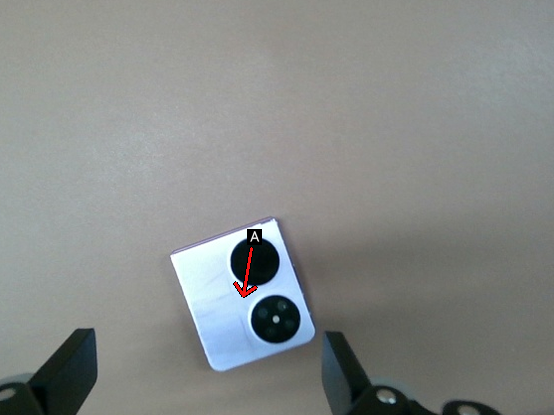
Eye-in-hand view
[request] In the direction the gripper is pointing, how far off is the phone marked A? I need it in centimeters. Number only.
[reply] 8.4
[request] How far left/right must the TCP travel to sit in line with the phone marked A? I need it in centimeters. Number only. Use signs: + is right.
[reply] 1.5
